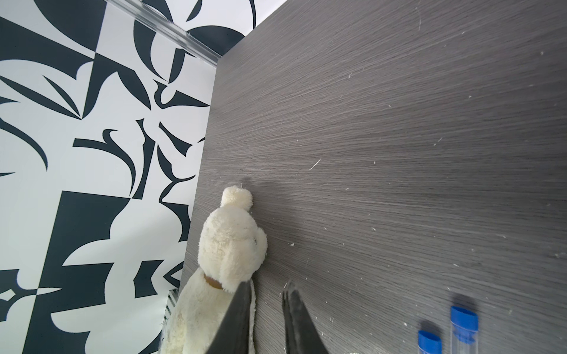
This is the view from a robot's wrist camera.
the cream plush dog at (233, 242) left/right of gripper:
left
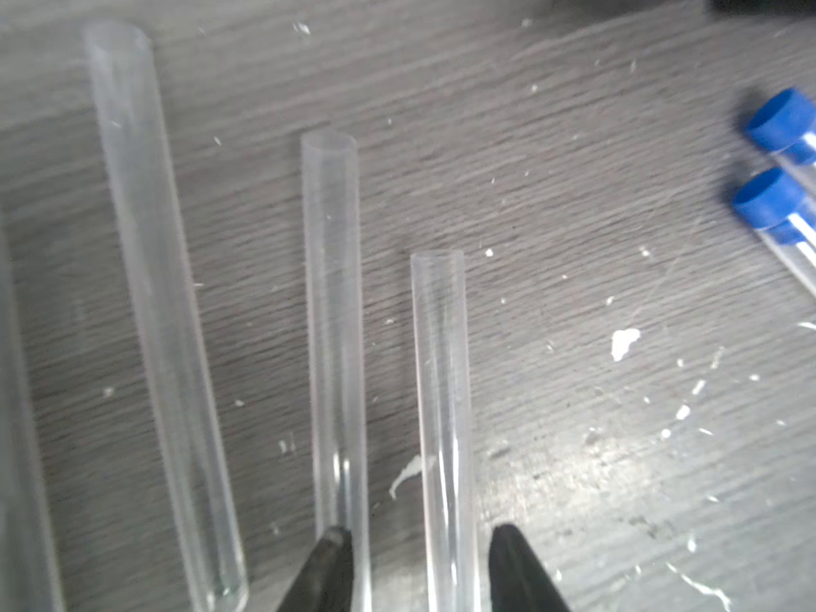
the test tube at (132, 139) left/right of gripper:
left
